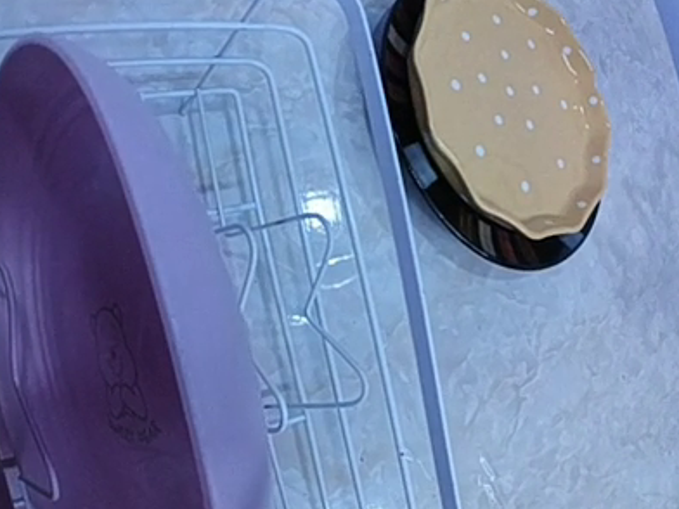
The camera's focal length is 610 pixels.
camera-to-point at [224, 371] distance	9.9 centimeters
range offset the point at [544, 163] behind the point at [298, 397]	9.5 centimeters
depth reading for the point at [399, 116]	35.4 centimeters
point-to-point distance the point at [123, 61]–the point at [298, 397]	20.2 centimeters
